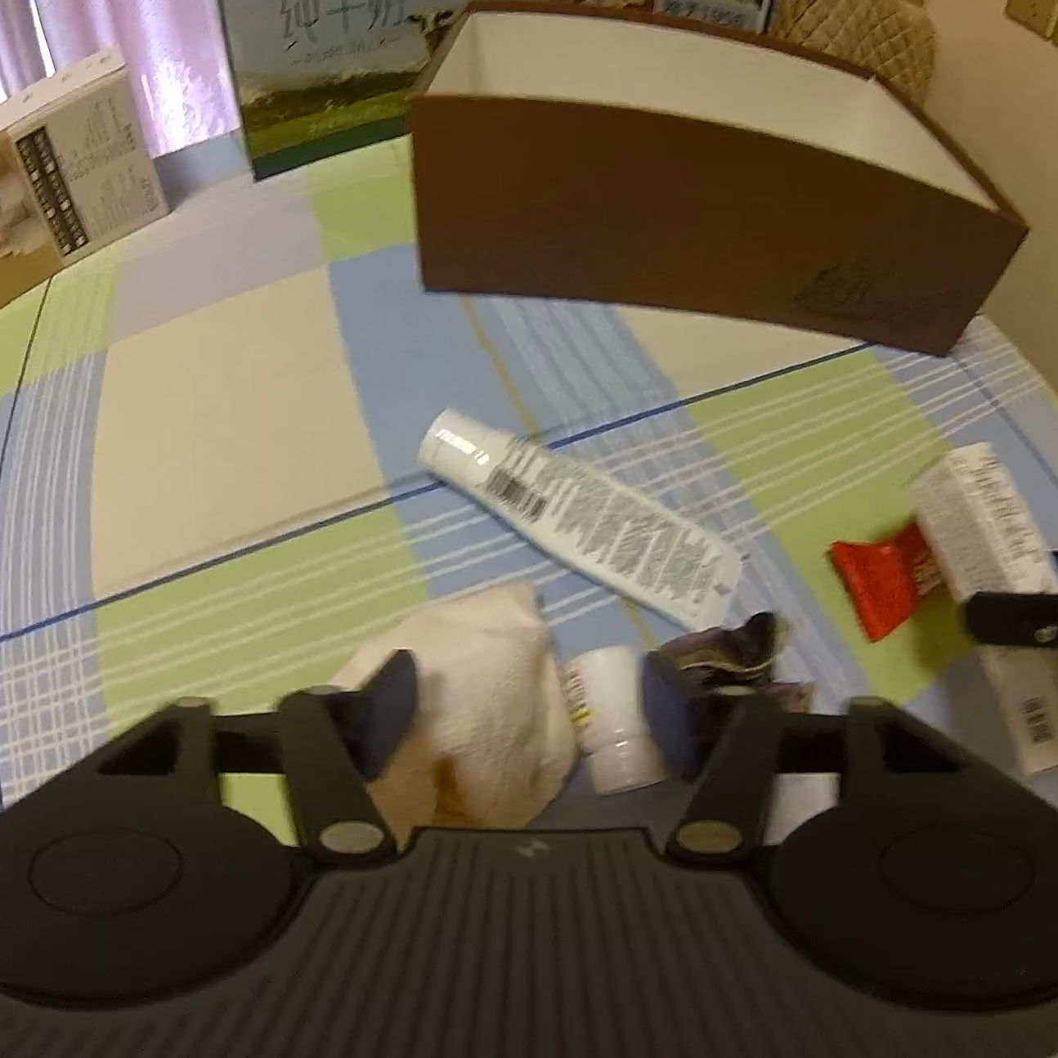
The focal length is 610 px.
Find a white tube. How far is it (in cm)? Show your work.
Pixel: (615, 535)
Edges: (426, 435), (732, 597)
Size in the image = sqrt((732 - 426)**2 + (597 - 435)**2) = 346 px
Physical size ~ 13.9 cm
Depth = focal length * physical size / size in the image = 610 * 13.9 / 346 = 24.5 cm
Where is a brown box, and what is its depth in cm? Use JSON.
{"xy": [606, 155], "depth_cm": 24.1}
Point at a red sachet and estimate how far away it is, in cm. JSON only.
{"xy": [887, 576], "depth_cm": 22.7}
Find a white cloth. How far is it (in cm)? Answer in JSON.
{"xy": [488, 750], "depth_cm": 16.0}
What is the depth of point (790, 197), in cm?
24.9
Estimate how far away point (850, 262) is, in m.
0.278
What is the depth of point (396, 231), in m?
0.349
